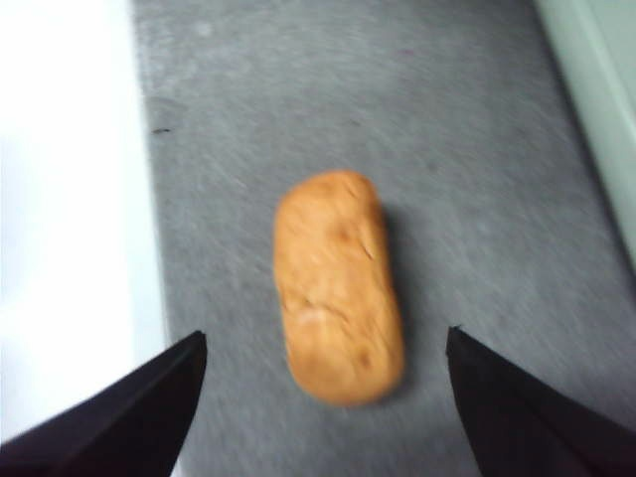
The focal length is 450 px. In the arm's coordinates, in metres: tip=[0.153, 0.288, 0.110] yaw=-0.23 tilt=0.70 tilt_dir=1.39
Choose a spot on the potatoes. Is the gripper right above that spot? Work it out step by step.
Potatoes: pixel (339, 284)
Where the gripper would land: (332, 356)
Error right in the picture ≈ 0.003 m
Error up in the picture ≈ 0.025 m
Picture right, in the arm's axes = (cos(yaw), sin(yaw)) = (cos(-0.23), sin(-0.23)) = (0.974, -0.228)
Picture up, in the arm's axes = (-sin(yaw), cos(yaw)) = (0.228, 0.974)
Move = error right · picture right + error up · picture up = 0.003 · (0.974, -0.228) + 0.025 · (0.228, 0.974) = (0.009, 0.024) m
Target = tip + move = (0.153, 0.288) + (0.009, 0.024) = (0.162, 0.312) m
Distance to move = √(0.009² + 0.024²) = 0.026 m
Lined up (within 0.02 m)? 0.026 ≥ 0.02, so no
